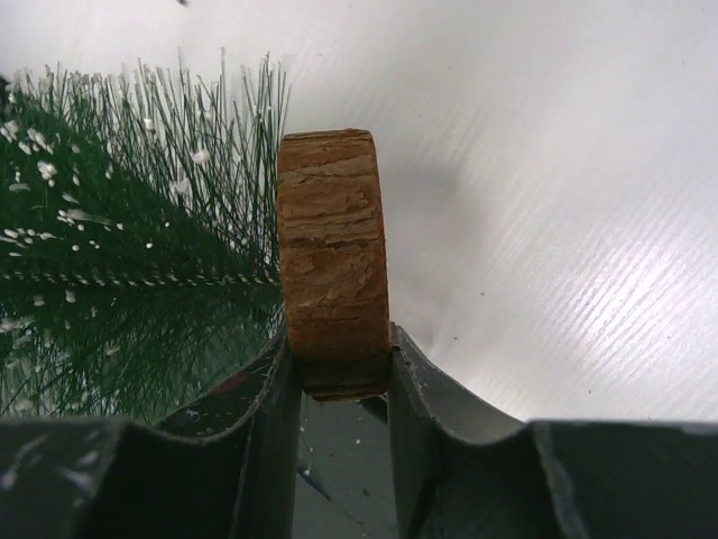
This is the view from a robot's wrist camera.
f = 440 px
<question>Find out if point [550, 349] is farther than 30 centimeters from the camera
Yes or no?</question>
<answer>No.</answer>
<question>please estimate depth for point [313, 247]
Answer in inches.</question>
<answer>That's 4.4 inches.</answer>
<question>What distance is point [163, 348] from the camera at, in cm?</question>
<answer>Looks like 17.7 centimeters.</answer>
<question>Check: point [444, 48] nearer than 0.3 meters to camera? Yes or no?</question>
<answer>Yes.</answer>
